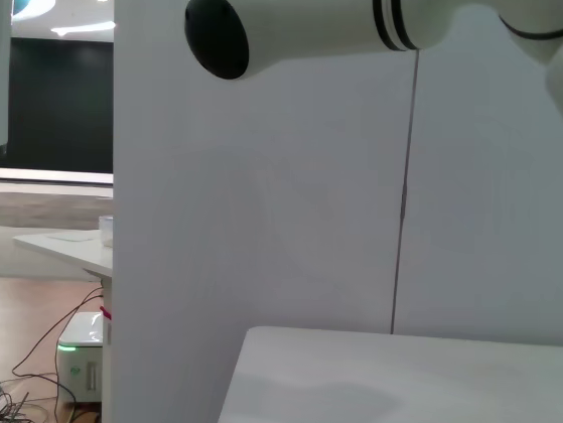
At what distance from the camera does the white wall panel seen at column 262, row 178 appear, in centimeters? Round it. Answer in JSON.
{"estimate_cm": 83}

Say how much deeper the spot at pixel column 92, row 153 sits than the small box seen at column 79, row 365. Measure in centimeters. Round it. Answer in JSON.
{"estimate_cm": 217}

